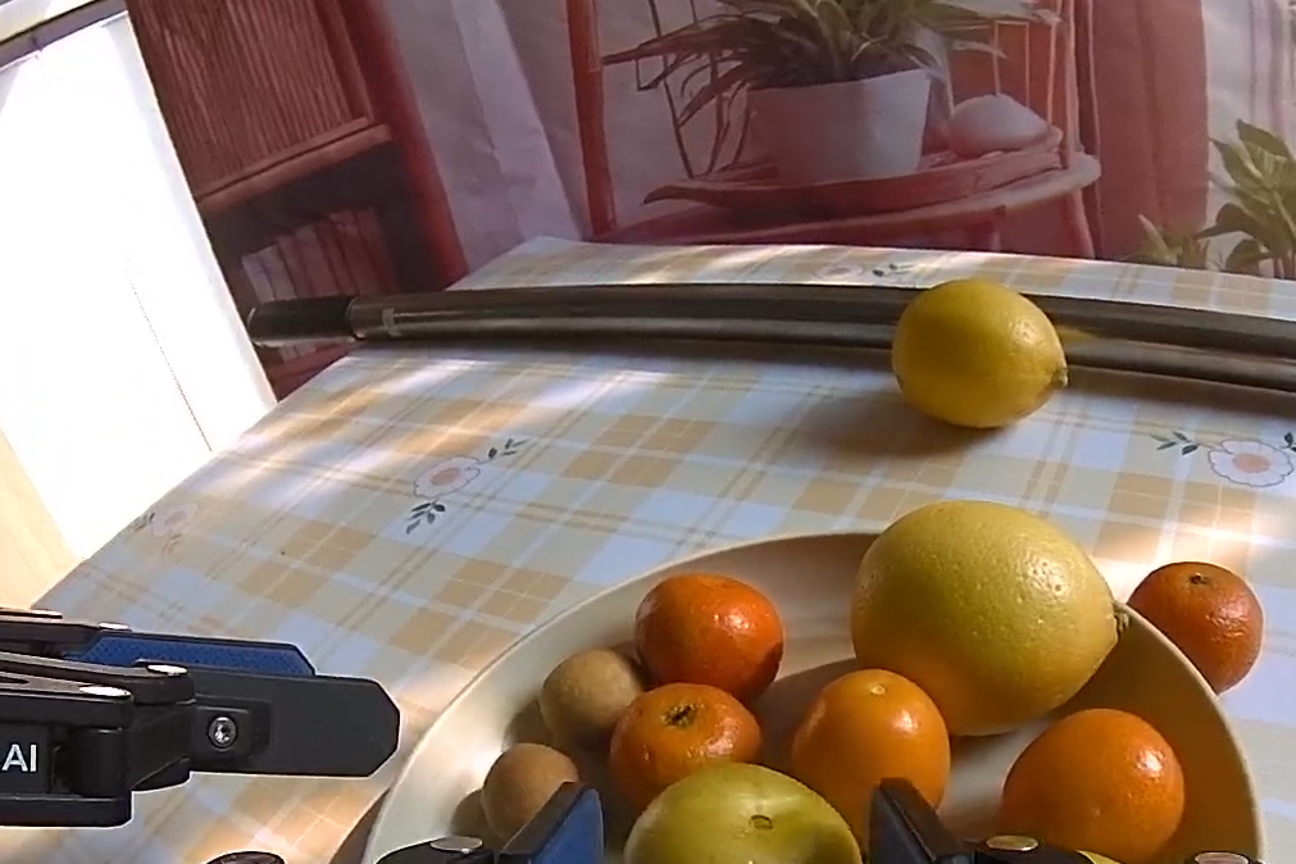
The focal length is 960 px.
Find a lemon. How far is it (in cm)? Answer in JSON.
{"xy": [974, 353], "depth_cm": 31.9}
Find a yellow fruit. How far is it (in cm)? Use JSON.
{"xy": [974, 601], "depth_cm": 20.4}
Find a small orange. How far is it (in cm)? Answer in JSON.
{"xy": [1096, 781], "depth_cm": 18.0}
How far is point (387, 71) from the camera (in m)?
0.618
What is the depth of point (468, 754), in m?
0.242
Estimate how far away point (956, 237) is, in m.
0.739
